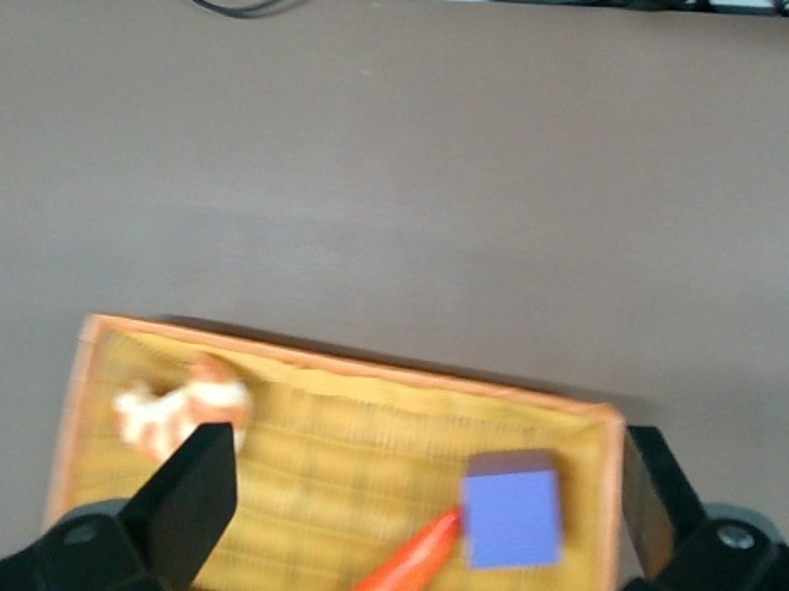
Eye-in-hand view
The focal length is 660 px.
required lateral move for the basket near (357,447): left
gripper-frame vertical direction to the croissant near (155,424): down
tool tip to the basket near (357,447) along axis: 342 mm
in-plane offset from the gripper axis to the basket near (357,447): 80 mm left and 151 mm down
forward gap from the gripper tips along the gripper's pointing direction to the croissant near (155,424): 319 mm
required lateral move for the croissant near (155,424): left
